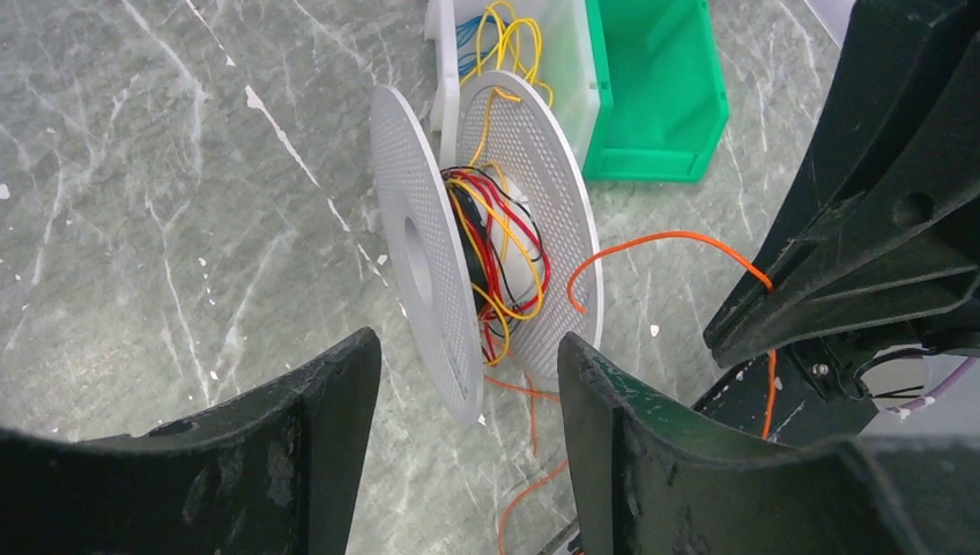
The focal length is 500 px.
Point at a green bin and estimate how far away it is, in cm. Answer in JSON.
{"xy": [661, 120], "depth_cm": 48.8}
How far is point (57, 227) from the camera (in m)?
0.342
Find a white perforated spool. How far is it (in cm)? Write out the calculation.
Pixel: (406, 143)
Edges: (383, 87), (470, 423)
Size in pixels = sqrt((470 - 383)**2 + (423 - 87)**2) = 347 px
Physical size ~ 17.8 cm
Depth = focal length * physical size / size in pixels = 500 * 17.8 / 347 = 25.6 cm
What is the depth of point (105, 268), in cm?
34.4
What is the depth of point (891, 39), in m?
0.122
